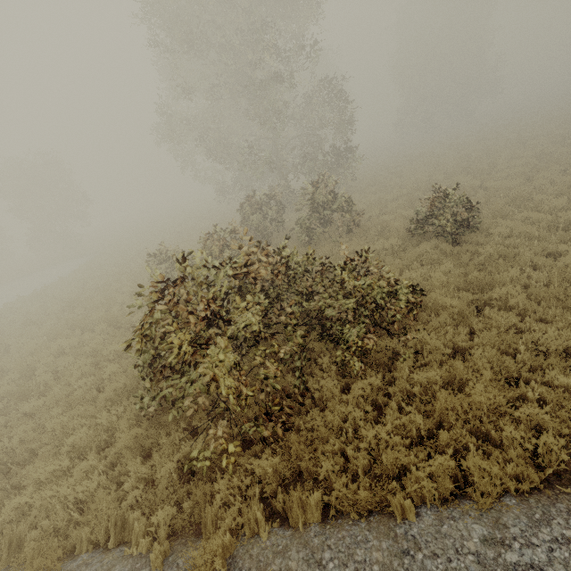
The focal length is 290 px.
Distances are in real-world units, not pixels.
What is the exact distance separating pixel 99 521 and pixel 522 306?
29.2 feet

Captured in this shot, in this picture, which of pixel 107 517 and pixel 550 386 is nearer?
pixel 107 517

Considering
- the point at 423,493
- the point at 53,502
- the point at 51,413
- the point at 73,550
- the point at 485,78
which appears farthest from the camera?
the point at 485,78

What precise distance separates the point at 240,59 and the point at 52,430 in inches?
772

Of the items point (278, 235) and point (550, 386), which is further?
point (278, 235)

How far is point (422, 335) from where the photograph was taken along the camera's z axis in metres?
6.09

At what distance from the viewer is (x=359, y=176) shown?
1003 inches

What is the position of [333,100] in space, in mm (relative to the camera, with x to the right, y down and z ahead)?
(3271, -12685, 19562)

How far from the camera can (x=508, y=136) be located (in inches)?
961

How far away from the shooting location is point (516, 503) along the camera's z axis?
3.42 meters

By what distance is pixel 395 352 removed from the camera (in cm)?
605

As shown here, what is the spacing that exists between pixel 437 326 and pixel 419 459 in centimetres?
319

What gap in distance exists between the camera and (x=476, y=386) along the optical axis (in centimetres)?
467

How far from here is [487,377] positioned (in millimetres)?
4695

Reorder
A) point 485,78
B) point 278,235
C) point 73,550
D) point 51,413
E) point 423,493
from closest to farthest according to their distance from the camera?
1. point 423,493
2. point 73,550
3. point 51,413
4. point 278,235
5. point 485,78

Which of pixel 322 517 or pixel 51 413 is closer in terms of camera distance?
pixel 322 517

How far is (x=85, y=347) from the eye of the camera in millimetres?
10281

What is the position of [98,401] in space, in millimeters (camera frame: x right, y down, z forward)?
(-4931, 3071, 7531)

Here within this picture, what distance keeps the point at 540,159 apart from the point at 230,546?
2173 cm

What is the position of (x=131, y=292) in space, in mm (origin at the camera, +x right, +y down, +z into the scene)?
(-7530, 327, 13969)

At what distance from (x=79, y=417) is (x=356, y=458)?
21.6 feet

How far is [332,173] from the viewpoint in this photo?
66.1 feet

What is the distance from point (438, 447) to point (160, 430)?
16.9ft
